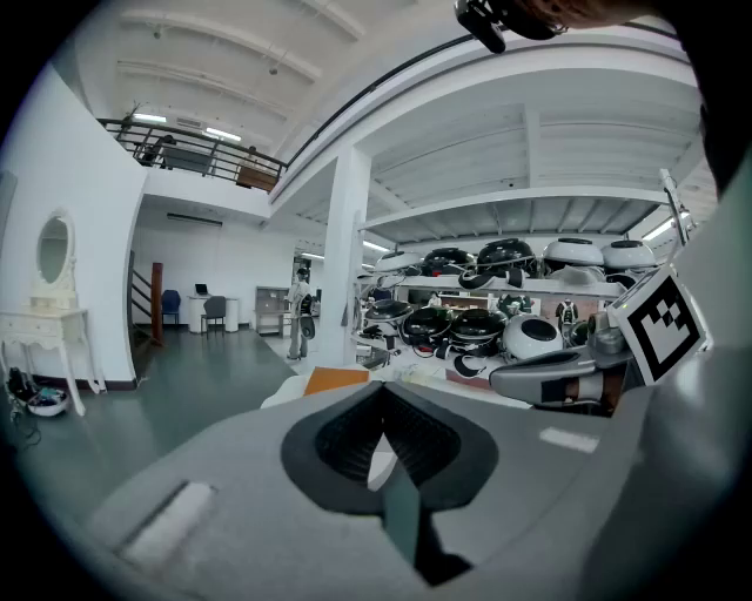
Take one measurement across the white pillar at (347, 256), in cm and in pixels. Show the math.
Physical size ≈ 30.1 cm
Endpoints: (324, 255), (361, 258)
Apparent size = sqrt((361 - 324)^2 + (258 - 255)^2) = 37 px
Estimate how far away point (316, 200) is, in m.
2.622
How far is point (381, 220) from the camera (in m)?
1.155
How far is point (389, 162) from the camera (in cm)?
176.5
